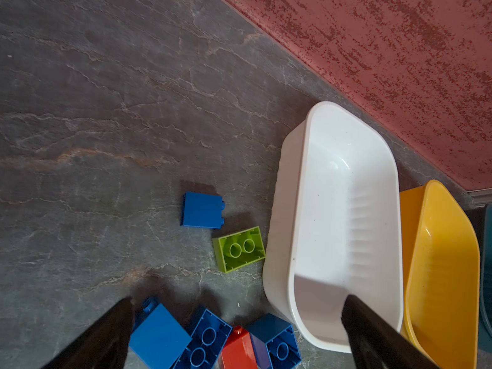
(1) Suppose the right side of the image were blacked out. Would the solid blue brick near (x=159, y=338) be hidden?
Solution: No.
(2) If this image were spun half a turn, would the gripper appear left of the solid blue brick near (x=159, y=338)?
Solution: Yes.
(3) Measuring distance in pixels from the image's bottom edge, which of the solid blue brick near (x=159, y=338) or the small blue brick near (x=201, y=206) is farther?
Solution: The small blue brick.
